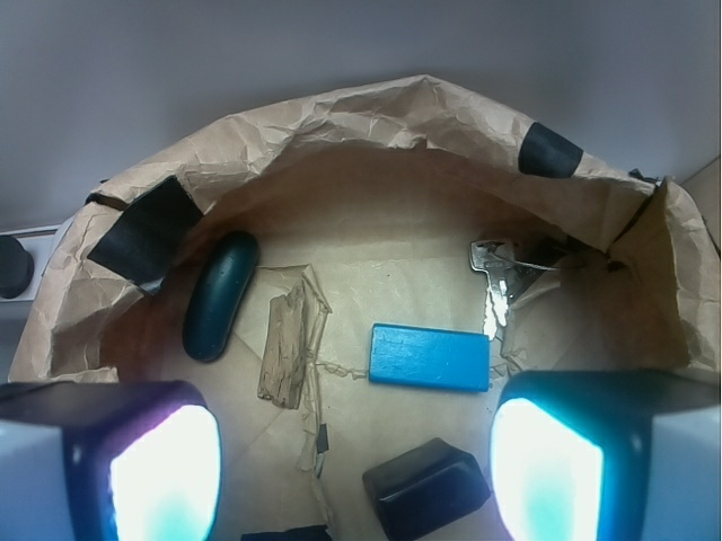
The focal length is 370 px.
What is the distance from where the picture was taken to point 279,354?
0.20 meters

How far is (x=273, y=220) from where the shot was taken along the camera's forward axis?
0.21 meters

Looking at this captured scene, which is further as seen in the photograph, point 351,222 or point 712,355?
point 351,222

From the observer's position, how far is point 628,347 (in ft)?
0.62

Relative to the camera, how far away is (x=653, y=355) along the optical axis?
0.18 m

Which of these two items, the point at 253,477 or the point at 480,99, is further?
the point at 253,477

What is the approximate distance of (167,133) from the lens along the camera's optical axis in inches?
6.84

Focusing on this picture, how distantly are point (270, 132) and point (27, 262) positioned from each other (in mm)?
222

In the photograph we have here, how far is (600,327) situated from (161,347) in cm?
24.8

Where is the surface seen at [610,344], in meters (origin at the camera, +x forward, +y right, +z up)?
(0.196, 0.147, -0.038)

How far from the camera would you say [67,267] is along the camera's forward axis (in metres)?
0.12

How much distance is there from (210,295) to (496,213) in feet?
0.55

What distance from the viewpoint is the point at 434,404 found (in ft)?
0.65

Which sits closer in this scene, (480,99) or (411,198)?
(480,99)

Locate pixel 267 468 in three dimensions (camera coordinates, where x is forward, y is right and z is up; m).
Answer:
(0.193, -0.040, -0.102)

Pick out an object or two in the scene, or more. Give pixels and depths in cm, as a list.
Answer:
- plastic pickle (220, 295): 20.1 cm
- brown paper bag (373, 124): 14.7 cm
- bright-blue flat slab (429, 356): 19.4 cm
- stubby black glossy block (424, 486): 15.6 cm

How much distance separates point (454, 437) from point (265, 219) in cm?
15.8

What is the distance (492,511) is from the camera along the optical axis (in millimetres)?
179
